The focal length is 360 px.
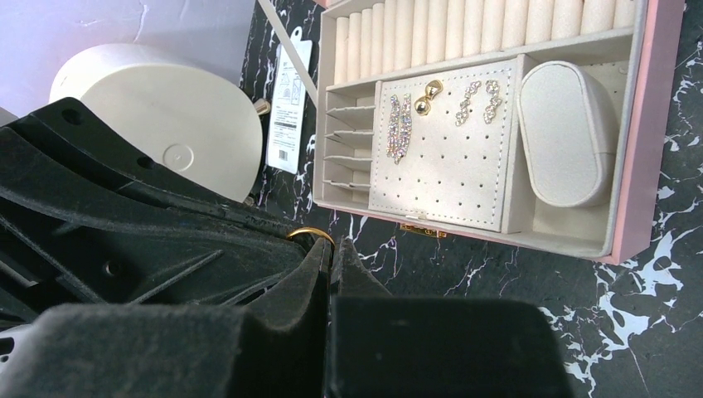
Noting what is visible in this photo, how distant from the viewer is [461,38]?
22.8 centimetres

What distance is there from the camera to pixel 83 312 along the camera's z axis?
0.034m

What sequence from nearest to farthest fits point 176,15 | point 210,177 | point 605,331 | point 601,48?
point 601,48 < point 605,331 < point 210,177 < point 176,15

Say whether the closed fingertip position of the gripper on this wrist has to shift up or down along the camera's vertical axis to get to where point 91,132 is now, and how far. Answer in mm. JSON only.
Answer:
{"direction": "up", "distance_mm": 47}

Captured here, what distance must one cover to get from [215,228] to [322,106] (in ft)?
0.649

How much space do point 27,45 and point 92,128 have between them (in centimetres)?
50.4

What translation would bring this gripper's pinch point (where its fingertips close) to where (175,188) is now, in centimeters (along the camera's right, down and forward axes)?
(-6.7, -2.4, 0.2)

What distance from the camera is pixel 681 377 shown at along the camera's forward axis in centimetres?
20.4

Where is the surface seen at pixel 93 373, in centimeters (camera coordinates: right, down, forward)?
(-2.2, 1.4, 3.0)

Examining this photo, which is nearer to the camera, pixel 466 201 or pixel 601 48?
pixel 601 48

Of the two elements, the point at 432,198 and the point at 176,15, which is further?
the point at 176,15

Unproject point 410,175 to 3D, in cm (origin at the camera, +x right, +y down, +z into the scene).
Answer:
(4.0, -1.9, 24.6)

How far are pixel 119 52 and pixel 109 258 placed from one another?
1.338 ft

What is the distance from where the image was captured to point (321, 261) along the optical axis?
0.375 feet

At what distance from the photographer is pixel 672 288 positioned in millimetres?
206

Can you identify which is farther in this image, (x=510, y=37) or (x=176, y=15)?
(x=176, y=15)

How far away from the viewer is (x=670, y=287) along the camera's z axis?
206mm

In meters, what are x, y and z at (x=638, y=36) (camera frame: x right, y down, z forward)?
(0.119, -0.069, 0.148)

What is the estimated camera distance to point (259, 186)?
571 mm

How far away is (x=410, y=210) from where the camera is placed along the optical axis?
0.803 feet

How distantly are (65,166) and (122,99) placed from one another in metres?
0.304

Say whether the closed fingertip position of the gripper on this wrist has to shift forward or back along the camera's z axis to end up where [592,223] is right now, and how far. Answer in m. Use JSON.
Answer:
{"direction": "forward", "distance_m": 0.030}

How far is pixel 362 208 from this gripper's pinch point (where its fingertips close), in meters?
0.135

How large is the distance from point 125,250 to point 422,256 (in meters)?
0.252

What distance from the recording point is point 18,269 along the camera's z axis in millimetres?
128

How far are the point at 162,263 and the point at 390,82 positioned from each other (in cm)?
19.3

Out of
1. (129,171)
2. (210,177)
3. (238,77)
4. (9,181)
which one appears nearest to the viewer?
(9,181)
